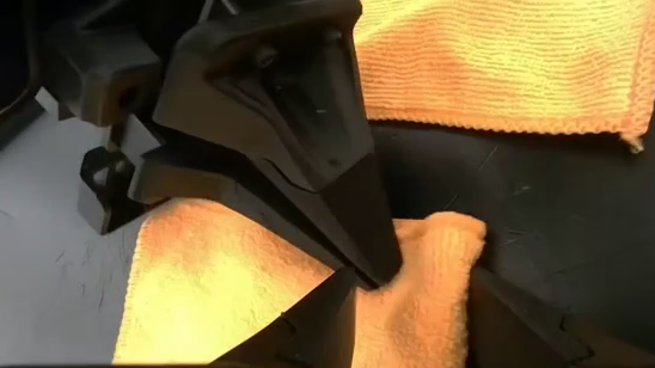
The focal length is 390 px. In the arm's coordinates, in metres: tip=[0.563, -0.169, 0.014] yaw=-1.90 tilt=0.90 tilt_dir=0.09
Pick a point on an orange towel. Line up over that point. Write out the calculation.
Orange towel: at (219, 275)
Going straight down, the gripper lands at: (425, 294)
Gap right in the picture: about -0.092 m
Gap up in the picture: about 0.019 m
Picture right, in the arm's axes = (cos(yaw), sin(yaw)) = (cos(-1.90), sin(-1.90)) = (-0.323, -0.946)
Picture up, in the arm's axes = (-sin(yaw), cos(yaw)) = (0.946, -0.323)
Move = gap right * picture right + gap up * picture up = -0.092 * (-0.323, -0.946) + 0.019 * (0.946, -0.323) = (0.048, 0.081) m
New position = tip + move = (0.563, -0.169) + (0.048, 0.081) = (0.611, -0.088) m
Length of the move = sqrt(0.048^2 + 0.081^2) = 0.094 m
Lined up to begin with (within 0.02 m)? 0.094 >= 0.02, so no
